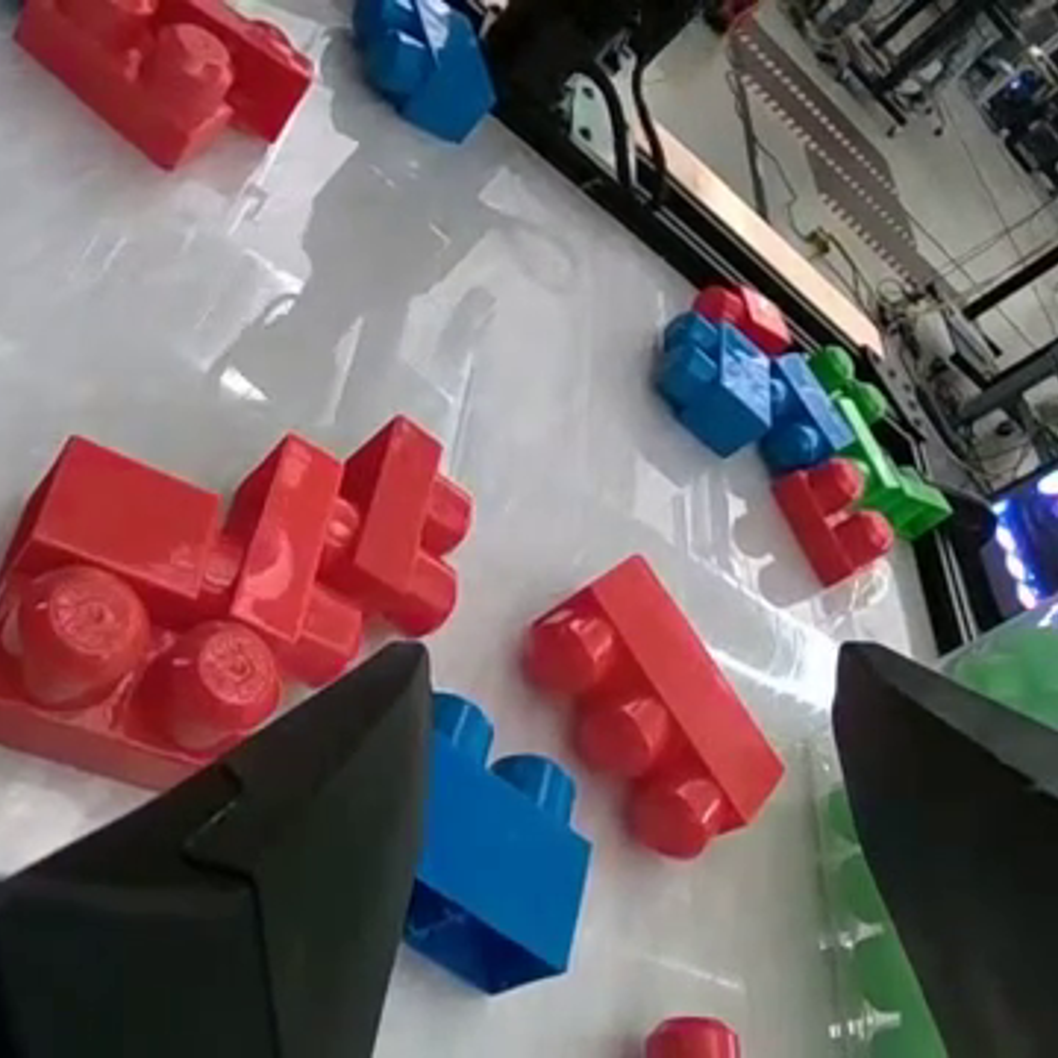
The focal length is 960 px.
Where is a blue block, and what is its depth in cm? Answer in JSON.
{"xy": [486, 839], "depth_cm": 24.1}
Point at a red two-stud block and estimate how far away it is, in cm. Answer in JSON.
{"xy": [642, 700], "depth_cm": 31.7}
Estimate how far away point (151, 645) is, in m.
0.217
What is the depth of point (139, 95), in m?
0.317
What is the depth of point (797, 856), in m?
0.379
